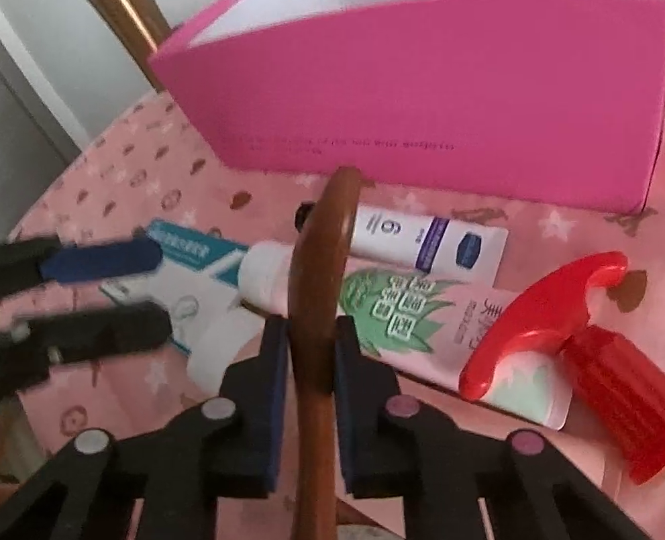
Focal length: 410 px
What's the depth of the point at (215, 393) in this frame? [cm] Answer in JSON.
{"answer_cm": 14.6}
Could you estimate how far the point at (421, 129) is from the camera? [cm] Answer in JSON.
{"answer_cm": 17.6}
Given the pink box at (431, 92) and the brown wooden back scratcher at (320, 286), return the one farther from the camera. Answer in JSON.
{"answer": "pink box"}
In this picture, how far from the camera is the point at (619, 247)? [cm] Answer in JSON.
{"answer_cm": 14.2}
